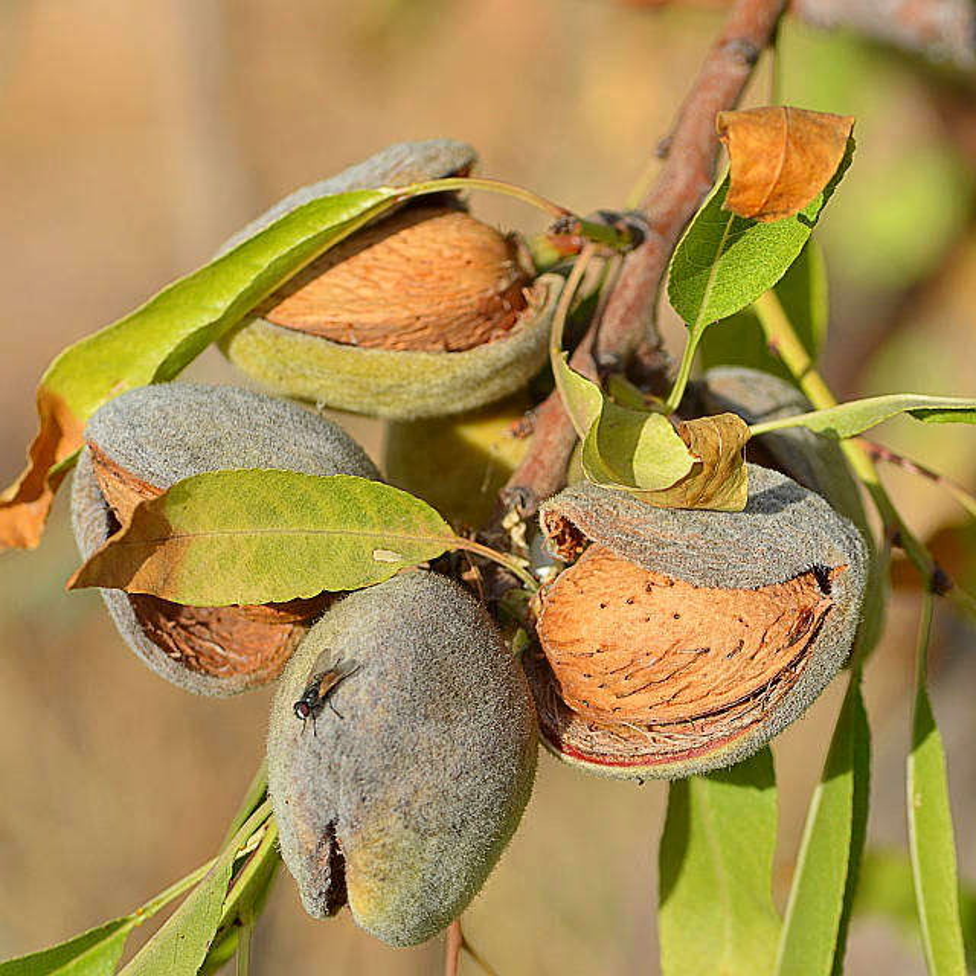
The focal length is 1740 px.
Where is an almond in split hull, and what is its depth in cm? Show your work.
Pixel: (688, 624)
Edges: (536, 700), (862, 542)
Apparent span = sqrt((862 - 536)^2 + (700 - 542)^2) = 362 px
Physical span ≈ 3.9 cm
Depth = focal length * physical span / apparent span = 1740 * 3.9 / 362 = 18.7 cm
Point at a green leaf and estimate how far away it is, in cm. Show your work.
Pixel: (267, 537)
Edges: (75, 574), (447, 525)
Apparent span = sqrt((447 - 75)^2 + (574 - 525)^2) = 375 px
Physical span ≈ 4.0 cm
Depth = focal length * physical span / apparent span = 1740 * 4.0 / 375 = 18.6 cm
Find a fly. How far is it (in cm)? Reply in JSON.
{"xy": [322, 691], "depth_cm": 17.5}
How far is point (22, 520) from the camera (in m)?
0.220
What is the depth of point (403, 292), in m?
0.218
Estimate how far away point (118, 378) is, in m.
0.218
